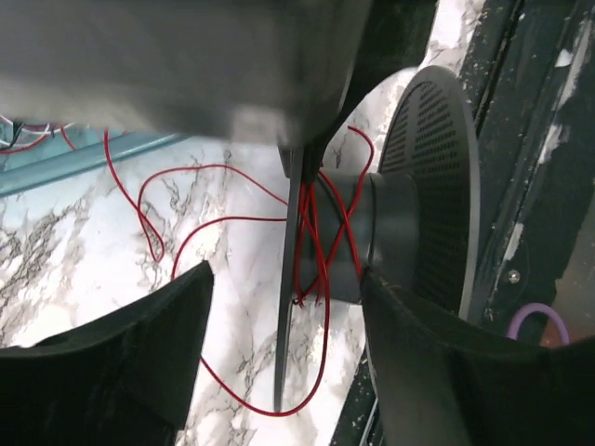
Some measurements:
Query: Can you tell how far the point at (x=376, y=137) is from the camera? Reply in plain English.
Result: From the viewpoint of this photo, the point at (x=376, y=137) is 323 mm away.
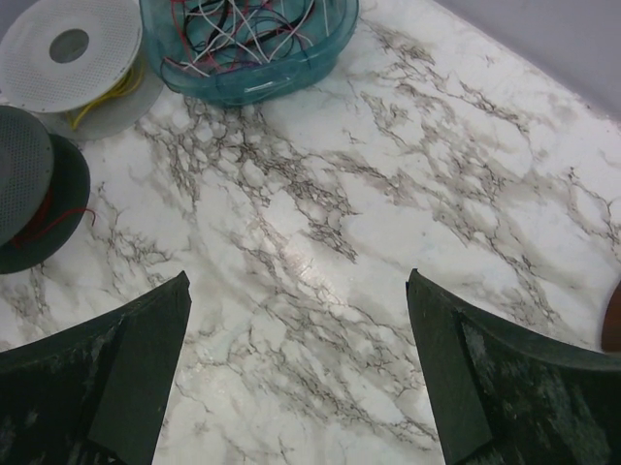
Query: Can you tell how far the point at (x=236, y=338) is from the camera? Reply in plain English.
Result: From the viewpoint of this photo, the point at (x=236, y=338) is 410 mm away.
